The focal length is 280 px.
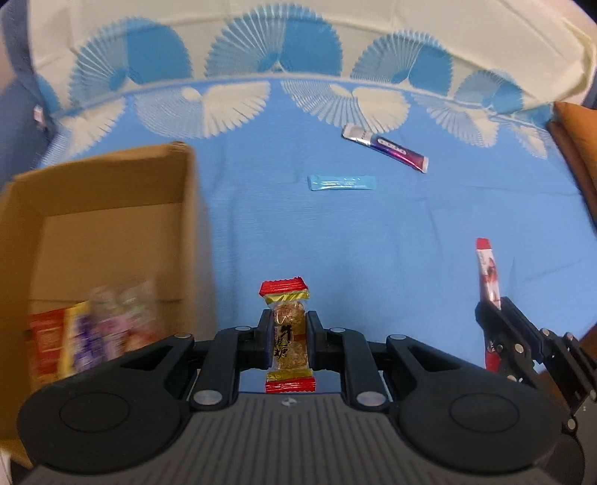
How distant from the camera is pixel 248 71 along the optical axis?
1.468 ft

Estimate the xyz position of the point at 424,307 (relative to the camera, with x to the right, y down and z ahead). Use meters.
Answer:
(0.177, 0.078, 0.333)

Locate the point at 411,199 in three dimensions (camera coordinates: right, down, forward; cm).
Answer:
(18.8, -7.8, 40.0)

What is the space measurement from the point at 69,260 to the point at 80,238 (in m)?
0.034

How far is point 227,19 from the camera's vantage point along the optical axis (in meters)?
0.347

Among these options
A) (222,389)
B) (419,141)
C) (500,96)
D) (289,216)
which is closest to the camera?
(222,389)

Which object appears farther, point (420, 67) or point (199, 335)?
point (420, 67)

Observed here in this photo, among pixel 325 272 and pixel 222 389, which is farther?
pixel 325 272

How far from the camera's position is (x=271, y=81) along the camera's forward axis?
1.528 feet

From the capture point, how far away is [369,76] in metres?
0.489

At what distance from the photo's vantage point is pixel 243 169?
1.285ft

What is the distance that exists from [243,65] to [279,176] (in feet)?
0.835

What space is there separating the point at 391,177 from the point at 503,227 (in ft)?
0.805

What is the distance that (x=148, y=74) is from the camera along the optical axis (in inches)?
15.60

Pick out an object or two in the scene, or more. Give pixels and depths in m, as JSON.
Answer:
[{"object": "blue cloth", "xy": [373, 243], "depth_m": 0.365}, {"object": "peanut nougat candy", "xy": [288, 338], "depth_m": 0.136}, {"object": "purple stick packet", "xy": [386, 152], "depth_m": 0.426}, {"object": "cardboard box", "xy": [112, 224], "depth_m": 0.307}, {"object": "light blue sachet", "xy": [341, 183], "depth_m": 0.396}]

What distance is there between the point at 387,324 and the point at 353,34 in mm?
512

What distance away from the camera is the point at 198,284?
0.219 m

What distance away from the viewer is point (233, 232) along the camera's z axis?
35.2cm
